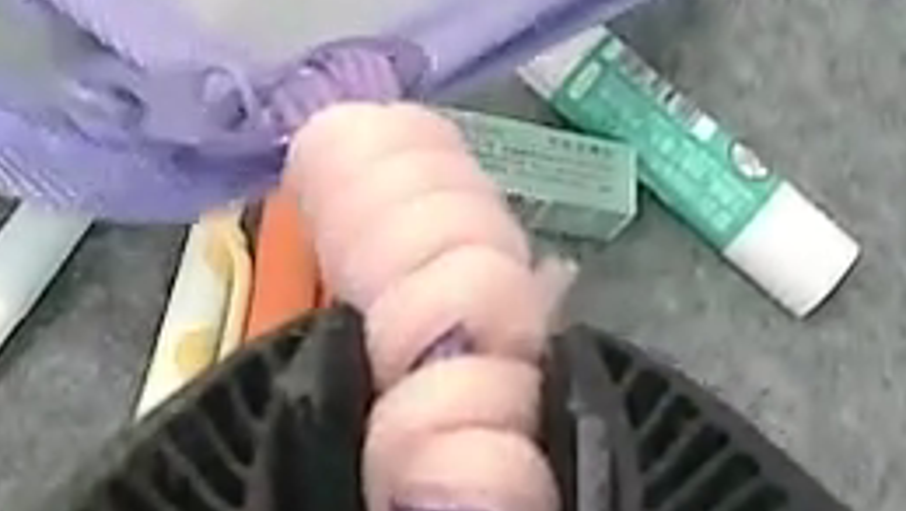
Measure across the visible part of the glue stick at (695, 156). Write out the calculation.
True size ~ 2.0 cm
Opposite edges: (661, 198), (722, 126)
Size in the image = sqrt((722 - 661)**2 + (198 - 126)**2) = 94 px
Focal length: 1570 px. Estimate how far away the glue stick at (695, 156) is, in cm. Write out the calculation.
Depth = focal length * true size / size in the image = 1570 * 2.0 / 94 = 33.4 cm
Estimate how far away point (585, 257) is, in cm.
32.2
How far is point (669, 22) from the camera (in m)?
0.359
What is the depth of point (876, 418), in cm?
32.7
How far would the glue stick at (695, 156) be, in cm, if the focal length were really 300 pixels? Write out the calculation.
Depth = focal length * true size / size in the image = 300 * 2.0 / 94 = 6.4 cm
